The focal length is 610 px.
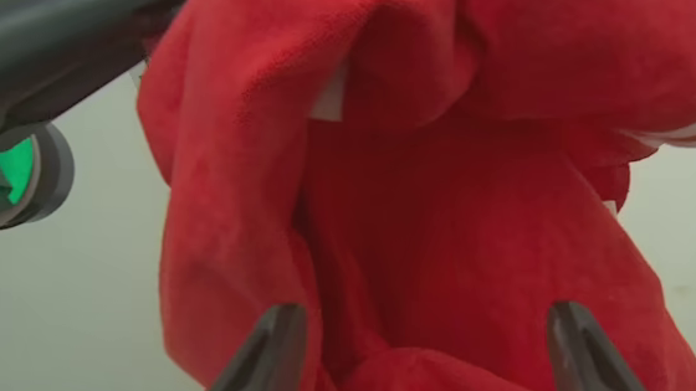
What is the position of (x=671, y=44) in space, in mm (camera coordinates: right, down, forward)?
(61, -29, 113)

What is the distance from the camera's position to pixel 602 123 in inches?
5.04

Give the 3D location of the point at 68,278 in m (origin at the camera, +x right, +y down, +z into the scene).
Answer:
(-0.347, 0.108, 0.821)

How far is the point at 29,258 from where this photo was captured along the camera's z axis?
2.577 ft

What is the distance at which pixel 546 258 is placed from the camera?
0.444 feet

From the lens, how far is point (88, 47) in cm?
16.2

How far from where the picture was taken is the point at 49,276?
80.3 cm

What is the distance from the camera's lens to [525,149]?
0.135 metres

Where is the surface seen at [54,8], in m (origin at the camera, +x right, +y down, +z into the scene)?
(-0.066, -0.041, 0.159)

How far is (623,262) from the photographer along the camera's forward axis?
0.144 meters

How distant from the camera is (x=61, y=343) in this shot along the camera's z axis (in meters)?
0.808

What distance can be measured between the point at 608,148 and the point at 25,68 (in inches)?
5.29

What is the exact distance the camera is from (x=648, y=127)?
4.95 inches
